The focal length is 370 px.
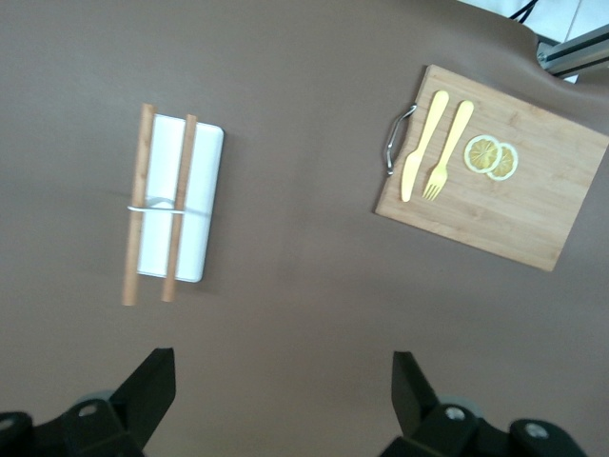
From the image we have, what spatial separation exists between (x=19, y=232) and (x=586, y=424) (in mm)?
1040

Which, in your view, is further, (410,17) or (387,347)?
(387,347)

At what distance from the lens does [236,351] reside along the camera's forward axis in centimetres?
60.9

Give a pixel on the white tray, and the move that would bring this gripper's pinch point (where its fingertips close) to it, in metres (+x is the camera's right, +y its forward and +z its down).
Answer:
(199, 219), offset (-0.153, 0.394, -0.082)

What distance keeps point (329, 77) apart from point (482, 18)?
25.4 cm

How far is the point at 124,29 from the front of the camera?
51.5 centimetres

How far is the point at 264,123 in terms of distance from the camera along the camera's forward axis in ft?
1.821

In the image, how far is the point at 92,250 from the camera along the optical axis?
22.07 inches

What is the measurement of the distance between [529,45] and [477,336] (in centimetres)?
48.6

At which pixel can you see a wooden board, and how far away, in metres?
(533, 204), 0.607 metres

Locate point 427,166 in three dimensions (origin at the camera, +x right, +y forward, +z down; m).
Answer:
(0.188, 0.575, -0.104)

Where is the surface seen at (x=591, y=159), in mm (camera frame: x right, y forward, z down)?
(470, 605, -121)

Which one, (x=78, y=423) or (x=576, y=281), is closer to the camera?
(x=78, y=423)

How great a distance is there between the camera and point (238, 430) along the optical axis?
0.632m

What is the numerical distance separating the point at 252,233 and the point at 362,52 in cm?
32.1

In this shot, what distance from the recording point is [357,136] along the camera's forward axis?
57.2 centimetres

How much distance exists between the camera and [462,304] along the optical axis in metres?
0.635

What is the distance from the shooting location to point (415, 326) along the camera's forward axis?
2.076ft

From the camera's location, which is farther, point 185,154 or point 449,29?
point 449,29
